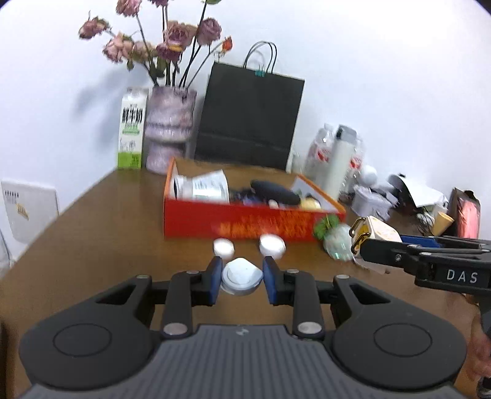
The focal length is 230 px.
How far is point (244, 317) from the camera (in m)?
0.237
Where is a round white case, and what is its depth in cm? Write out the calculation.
Pixel: (241, 276)
Endpoints: (230, 294), (250, 262)
Span in pixels = √((250 − 230)² + (294 − 262)²) = 38 px
Real span ≈ 2.4 cm
Depth = focal length × real span ÷ span in pixels = 230 × 2.4 ÷ 38 = 14.5 cm
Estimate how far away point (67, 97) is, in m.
0.555
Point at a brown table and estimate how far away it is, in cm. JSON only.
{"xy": [107, 233], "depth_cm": 31.7}
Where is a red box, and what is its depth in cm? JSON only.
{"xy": [245, 226], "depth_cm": 36.0}
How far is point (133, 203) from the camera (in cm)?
42.1
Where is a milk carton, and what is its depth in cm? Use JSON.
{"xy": [131, 135], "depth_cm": 55.8}
